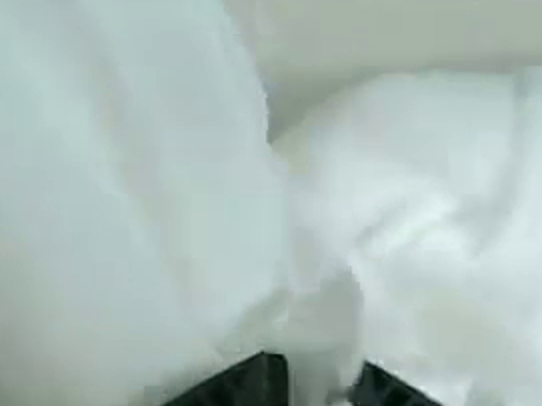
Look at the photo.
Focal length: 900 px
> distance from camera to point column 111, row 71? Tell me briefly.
Around 0.144 m.
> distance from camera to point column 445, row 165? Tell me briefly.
Around 0.145 m.
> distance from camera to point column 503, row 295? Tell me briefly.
Around 0.153 m.
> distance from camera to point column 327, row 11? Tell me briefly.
Around 0.156 m.
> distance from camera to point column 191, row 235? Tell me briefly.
Around 0.143 m.
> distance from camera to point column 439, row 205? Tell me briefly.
Around 0.146 m.
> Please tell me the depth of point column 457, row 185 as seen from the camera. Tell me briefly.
Depth: 0.146 m.
